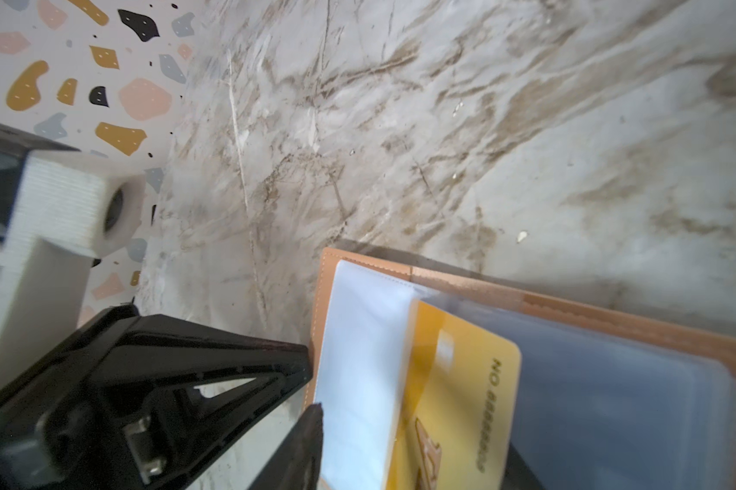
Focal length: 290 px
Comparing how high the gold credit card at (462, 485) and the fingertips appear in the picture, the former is lower.
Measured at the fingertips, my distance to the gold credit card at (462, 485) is 27 millimeters.
